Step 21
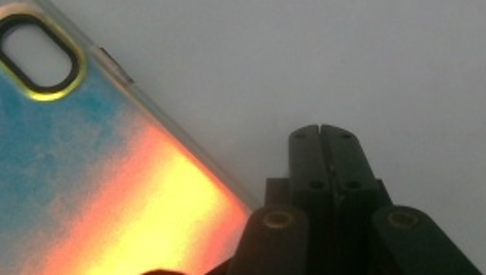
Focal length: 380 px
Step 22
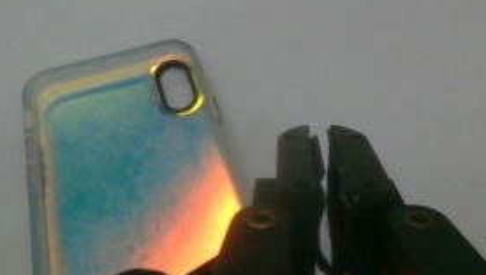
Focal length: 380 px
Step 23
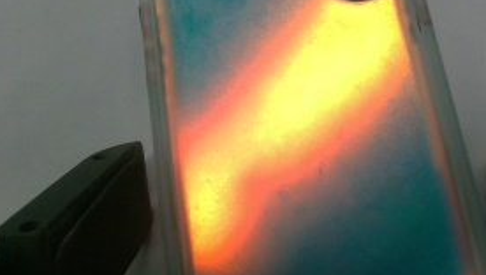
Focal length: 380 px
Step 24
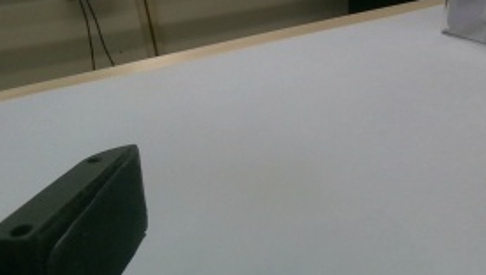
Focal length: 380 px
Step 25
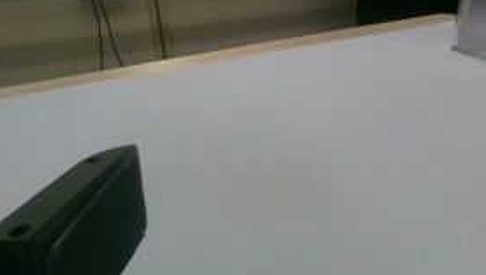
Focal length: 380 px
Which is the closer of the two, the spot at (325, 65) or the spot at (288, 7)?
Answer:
spot at (325, 65)
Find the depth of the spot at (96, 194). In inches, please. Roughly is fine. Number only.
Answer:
3
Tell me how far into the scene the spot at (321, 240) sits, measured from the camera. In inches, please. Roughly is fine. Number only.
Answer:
8
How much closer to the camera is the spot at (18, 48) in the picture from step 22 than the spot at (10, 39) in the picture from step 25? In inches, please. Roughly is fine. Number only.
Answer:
43
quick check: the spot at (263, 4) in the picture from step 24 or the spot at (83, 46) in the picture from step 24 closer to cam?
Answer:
spot at (83, 46) in the picture from step 24
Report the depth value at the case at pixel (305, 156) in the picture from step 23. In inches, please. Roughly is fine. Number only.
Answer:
3
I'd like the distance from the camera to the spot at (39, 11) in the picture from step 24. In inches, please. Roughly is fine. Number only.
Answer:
50
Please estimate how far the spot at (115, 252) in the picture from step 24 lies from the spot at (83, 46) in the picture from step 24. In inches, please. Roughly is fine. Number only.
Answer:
57
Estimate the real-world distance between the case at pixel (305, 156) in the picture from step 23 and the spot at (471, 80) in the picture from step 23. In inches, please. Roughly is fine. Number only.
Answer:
2
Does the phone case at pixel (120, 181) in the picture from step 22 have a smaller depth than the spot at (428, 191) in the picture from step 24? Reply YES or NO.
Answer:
YES
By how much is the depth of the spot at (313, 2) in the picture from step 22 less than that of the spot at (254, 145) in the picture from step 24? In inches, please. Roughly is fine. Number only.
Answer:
3
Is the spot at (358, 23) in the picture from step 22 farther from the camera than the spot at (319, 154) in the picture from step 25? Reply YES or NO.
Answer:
NO
